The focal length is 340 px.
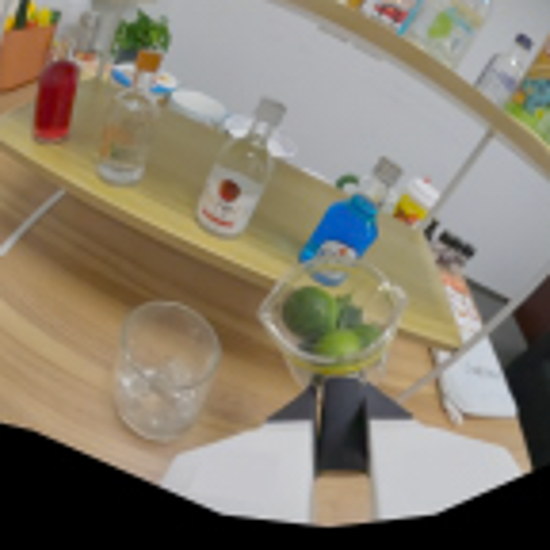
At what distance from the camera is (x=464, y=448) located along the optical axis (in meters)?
0.073

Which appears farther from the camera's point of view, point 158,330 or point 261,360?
point 261,360

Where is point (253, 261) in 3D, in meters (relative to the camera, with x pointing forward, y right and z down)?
(0.232, -0.015, -0.009)

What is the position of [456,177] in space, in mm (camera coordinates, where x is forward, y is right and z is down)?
(348, 218, -114)

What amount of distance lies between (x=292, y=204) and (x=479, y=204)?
2259mm

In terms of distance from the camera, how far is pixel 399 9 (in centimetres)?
129.7

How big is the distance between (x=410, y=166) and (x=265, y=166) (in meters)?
2.029

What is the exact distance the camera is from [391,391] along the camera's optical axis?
16.02 inches

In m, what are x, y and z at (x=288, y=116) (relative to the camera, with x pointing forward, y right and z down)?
(1.855, 0.059, -0.950)

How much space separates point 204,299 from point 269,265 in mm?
182

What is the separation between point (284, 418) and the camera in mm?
111

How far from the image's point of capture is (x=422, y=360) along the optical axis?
0.471 m

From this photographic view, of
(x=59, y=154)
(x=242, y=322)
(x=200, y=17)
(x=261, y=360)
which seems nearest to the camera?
(x=59, y=154)

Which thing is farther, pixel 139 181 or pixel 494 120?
pixel 139 181

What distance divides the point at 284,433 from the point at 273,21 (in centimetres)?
201.0

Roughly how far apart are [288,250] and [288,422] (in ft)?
0.548

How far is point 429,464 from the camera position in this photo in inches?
2.77

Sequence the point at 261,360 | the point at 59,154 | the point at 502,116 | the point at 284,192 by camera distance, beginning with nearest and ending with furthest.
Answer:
the point at 502,116, the point at 59,154, the point at 284,192, the point at 261,360

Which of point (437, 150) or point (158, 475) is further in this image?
point (437, 150)

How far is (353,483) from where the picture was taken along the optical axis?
294 mm

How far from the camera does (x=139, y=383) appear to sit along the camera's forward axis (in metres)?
0.173

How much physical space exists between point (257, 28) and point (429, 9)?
6.156 feet

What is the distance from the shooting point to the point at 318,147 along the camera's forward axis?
1.954 m
